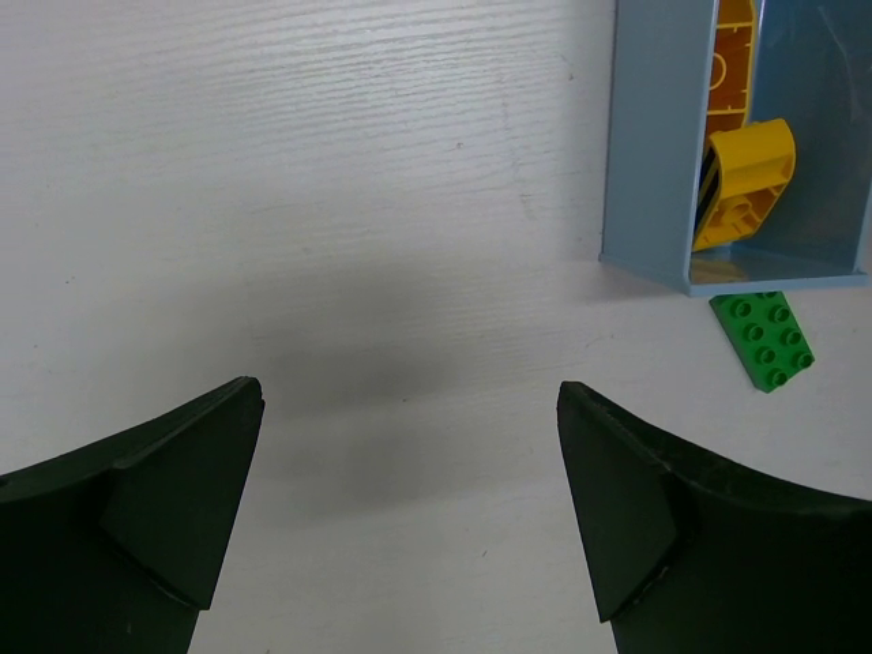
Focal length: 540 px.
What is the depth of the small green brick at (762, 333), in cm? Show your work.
True span ≈ 3.2 cm
Edges: (735, 348), (793, 318)
Span in pixels = √((793 − 735)² + (348 − 318)²) = 65 px
Depth = focal length × true span ÷ span in pixels = 540 × 3.2 ÷ 65 = 26.6 cm
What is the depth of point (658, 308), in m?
0.275
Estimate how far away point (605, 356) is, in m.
0.278
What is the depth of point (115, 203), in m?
0.227
